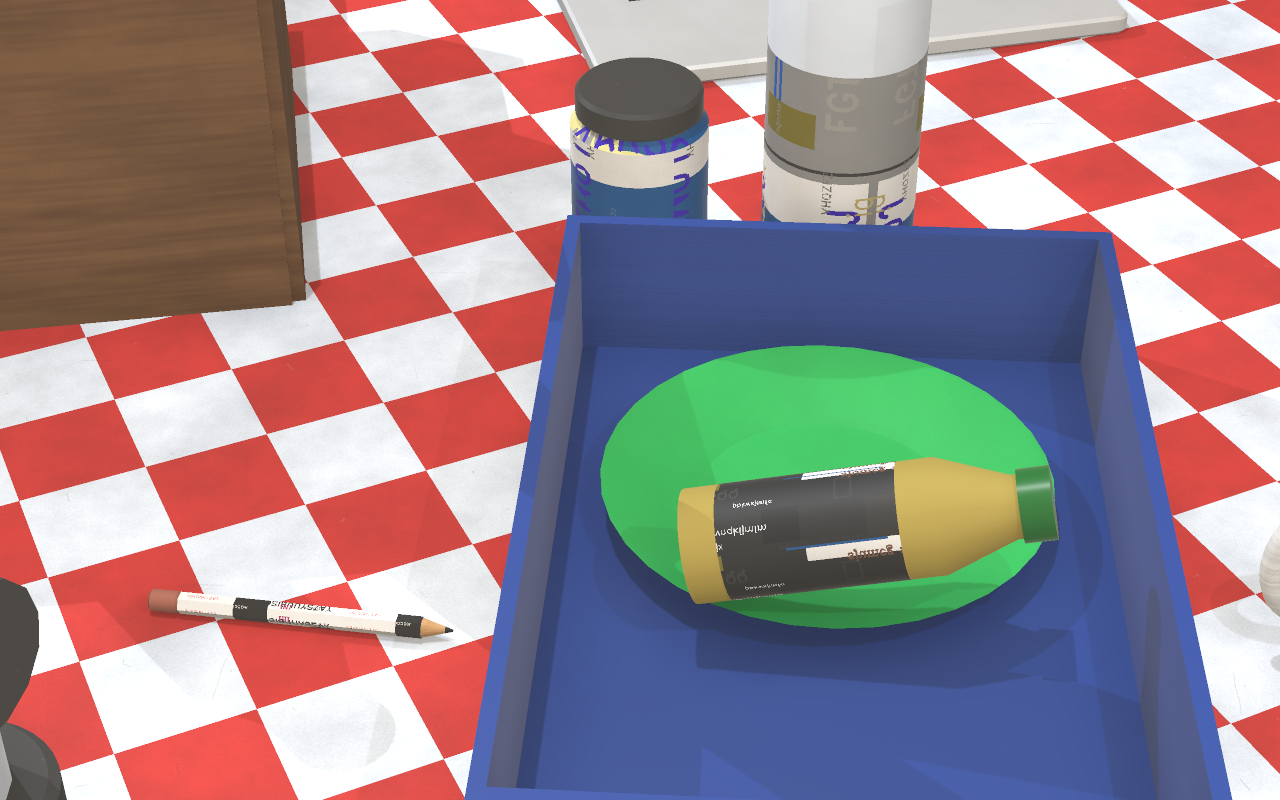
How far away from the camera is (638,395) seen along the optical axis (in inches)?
40.58

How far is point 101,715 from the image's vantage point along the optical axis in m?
0.861

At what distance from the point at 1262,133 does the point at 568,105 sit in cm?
40.7

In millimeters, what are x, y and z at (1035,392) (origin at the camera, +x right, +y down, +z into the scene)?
(192, -4, 1032)

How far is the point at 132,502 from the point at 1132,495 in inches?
17.51

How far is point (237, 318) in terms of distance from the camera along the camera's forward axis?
3.577 feet

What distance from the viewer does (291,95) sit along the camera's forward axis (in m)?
1.221

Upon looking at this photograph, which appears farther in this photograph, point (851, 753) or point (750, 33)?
point (750, 33)

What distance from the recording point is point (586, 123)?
3.472 ft

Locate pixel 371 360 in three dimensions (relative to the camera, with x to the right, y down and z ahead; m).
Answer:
(-0.134, -0.020, 1.060)

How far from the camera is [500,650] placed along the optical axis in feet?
2.566

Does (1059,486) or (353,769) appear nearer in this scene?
(353,769)

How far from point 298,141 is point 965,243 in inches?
16.71

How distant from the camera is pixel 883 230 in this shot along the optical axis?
1016 millimetres

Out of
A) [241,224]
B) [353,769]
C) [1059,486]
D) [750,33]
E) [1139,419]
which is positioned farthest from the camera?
[750,33]

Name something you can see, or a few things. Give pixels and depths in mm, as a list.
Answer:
- bottle (855, 526): 837 mm
- pencil (293, 614): 898 mm

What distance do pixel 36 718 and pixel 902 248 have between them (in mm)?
450

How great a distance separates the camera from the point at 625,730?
0.849 metres
